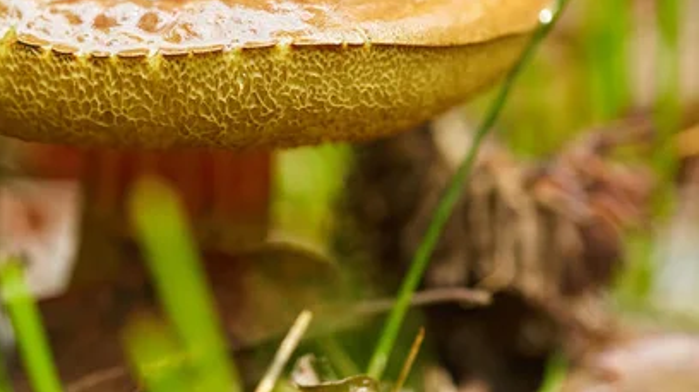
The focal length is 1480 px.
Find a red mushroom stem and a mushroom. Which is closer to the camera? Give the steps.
Red mushroom stem: at (196, 180), depth ≈ 13.8 cm
Mushroom: at (182, 31), depth ≈ 10.8 cm
Compare the depths: 10.8 < 13.8
Closer: mushroom
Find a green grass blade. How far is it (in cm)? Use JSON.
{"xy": [185, 296], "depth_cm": 12.4}
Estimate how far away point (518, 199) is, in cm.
13.8
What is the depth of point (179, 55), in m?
0.106
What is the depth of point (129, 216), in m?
0.139
